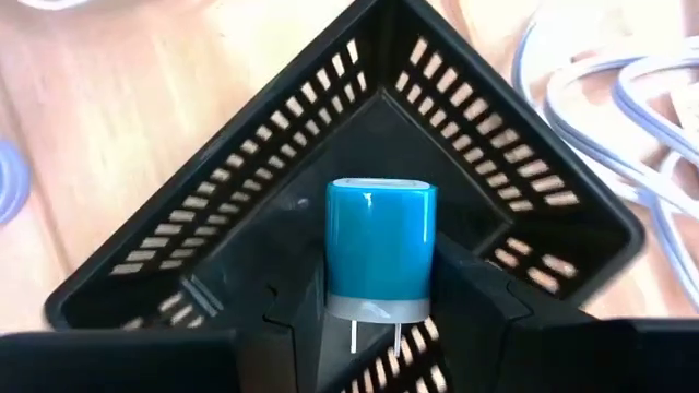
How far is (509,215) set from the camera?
14.9 cm

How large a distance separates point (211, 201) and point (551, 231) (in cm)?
12.3

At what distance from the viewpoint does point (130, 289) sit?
131mm

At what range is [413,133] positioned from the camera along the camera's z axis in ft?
0.505

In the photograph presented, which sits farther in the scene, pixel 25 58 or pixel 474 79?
pixel 25 58

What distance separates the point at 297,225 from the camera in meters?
0.158

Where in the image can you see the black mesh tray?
(218,218)

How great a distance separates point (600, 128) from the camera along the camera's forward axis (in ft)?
0.490

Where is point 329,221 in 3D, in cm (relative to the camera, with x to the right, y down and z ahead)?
(-0.5, 0.7, 9.2)

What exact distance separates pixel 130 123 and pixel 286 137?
0.087 metres

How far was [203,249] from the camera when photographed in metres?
0.154

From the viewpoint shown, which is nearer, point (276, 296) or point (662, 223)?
point (276, 296)

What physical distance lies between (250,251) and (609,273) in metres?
0.132

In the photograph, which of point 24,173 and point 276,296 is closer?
point 276,296

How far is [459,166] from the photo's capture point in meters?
0.152

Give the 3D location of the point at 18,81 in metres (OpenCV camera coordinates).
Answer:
(-0.157, -0.054, 0.169)

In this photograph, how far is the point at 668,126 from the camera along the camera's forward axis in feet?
0.463

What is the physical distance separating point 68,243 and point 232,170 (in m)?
0.108
